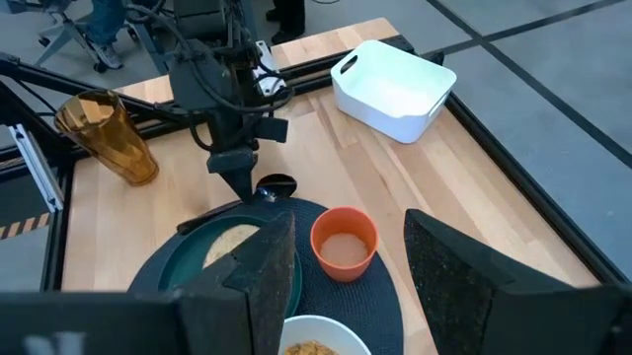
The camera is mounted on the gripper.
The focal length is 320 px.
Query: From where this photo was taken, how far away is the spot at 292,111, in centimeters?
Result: 65.2
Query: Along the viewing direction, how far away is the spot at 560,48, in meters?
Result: 2.083
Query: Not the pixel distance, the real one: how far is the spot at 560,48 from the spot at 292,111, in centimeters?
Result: 229.8
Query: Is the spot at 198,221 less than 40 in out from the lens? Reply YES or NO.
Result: YES.
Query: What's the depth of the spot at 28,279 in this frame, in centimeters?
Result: 48.2
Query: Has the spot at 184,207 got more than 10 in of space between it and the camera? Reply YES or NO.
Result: YES.
